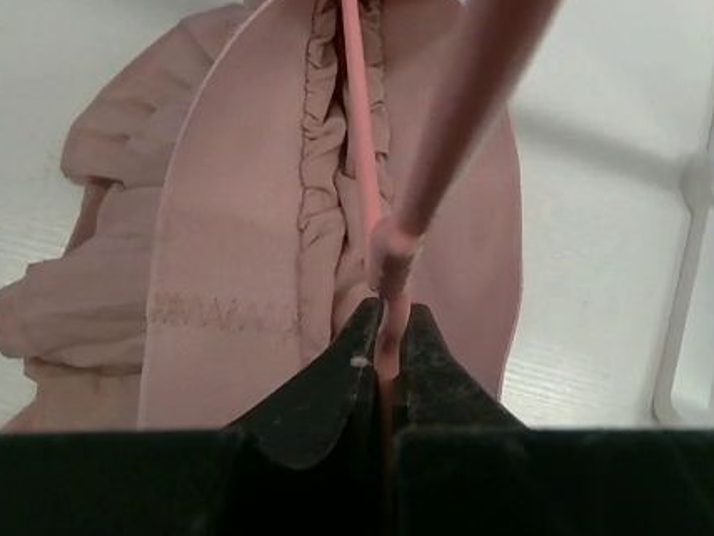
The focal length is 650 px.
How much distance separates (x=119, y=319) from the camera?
30.1cm

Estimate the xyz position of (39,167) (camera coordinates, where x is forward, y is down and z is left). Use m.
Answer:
(0.365, -0.054, 0.170)

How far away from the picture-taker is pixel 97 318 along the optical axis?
302 mm

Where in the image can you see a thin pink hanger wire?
(357,117)

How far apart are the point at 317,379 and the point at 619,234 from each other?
0.385m

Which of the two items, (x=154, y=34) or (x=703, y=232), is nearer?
(x=154, y=34)

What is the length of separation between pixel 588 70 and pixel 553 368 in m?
0.215

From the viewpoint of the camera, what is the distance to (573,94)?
0.445 metres

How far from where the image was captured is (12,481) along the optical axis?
0.034m

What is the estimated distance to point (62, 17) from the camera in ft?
1.254

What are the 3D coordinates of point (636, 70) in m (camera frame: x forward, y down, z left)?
(0.461, -0.146, -0.207)

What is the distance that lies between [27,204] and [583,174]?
33.9 centimetres

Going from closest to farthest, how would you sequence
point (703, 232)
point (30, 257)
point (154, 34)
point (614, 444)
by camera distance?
point (614, 444) < point (30, 257) < point (154, 34) < point (703, 232)

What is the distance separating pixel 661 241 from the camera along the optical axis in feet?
1.440

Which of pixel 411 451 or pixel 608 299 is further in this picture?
pixel 608 299

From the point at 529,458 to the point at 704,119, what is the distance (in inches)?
20.39

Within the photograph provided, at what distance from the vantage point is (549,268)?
0.417m

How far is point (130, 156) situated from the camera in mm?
300
